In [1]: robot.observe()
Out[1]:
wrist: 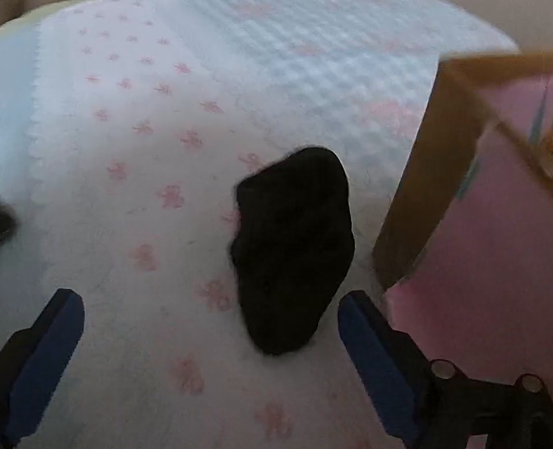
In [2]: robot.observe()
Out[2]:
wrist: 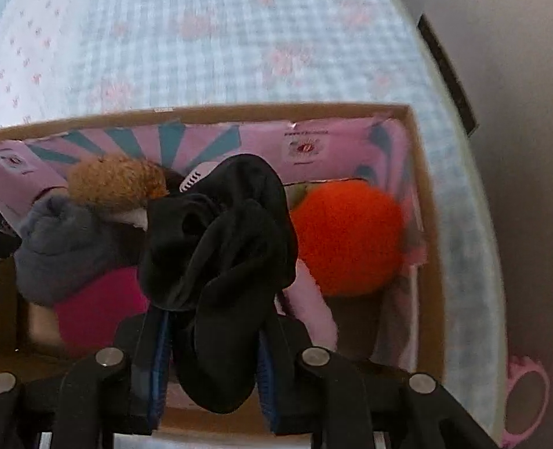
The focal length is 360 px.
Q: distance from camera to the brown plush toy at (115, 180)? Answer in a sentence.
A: Looking through the camera, the brown plush toy at (115, 180) is about 20.2 cm away.
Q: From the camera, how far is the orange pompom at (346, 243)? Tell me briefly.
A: The depth of the orange pompom at (346, 243) is 18.7 cm.
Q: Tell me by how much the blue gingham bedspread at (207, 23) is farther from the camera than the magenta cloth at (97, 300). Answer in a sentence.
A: Along the optical axis, the blue gingham bedspread at (207, 23) lies beyond the magenta cloth at (97, 300) by 12.2 cm.
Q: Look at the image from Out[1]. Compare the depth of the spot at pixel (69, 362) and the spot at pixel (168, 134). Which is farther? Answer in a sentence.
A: Of the spot at pixel (69, 362) and the spot at pixel (168, 134), the one farther from the camera is the spot at pixel (168, 134).
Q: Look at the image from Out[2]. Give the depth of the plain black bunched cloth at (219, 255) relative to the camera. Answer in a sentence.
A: The distance from the camera to the plain black bunched cloth at (219, 255) is 9.8 cm.
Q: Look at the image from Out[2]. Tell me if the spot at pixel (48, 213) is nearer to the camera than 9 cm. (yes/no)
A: no
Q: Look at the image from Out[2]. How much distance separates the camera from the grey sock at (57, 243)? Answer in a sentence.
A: The distance from the camera to the grey sock at (57, 243) is 18.5 cm.
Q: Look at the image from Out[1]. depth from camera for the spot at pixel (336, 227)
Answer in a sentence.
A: The depth at the spot at pixel (336, 227) is 13.5 cm.
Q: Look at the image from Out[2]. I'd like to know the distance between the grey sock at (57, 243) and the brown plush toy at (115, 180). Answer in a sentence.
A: distance from the grey sock at (57, 243) to the brown plush toy at (115, 180) is roughly 5.4 cm
